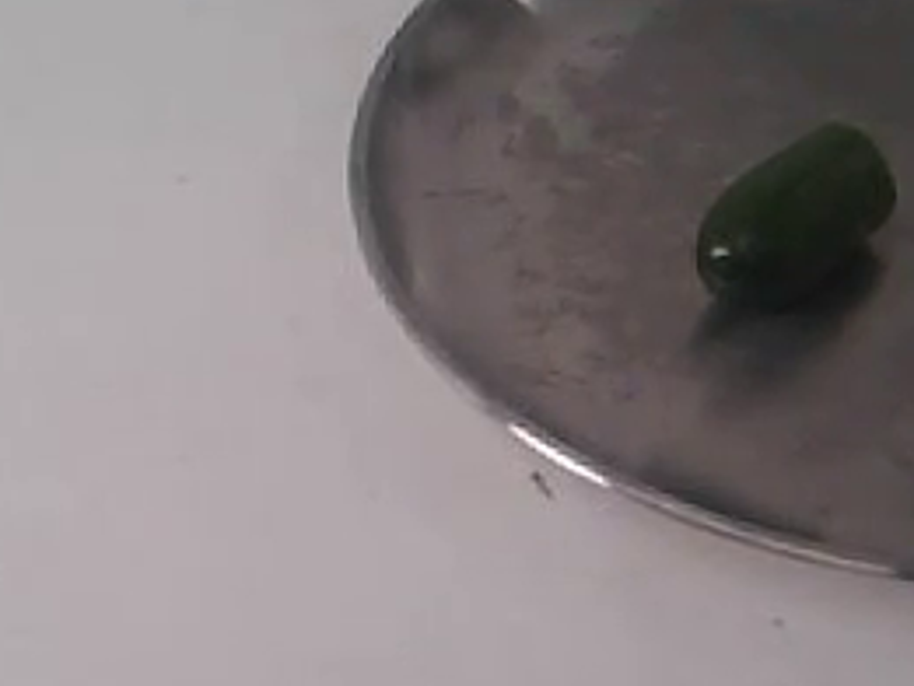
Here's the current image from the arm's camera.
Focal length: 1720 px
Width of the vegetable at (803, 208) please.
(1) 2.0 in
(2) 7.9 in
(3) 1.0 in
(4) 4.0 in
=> 3
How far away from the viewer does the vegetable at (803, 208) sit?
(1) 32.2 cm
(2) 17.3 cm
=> 1
